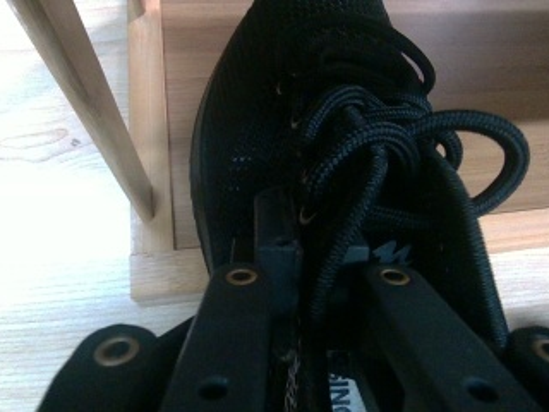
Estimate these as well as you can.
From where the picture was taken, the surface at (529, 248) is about 8.4 in away.
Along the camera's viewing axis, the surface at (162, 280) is 6.7 in out.
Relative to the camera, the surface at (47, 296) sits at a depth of 6.6 in.
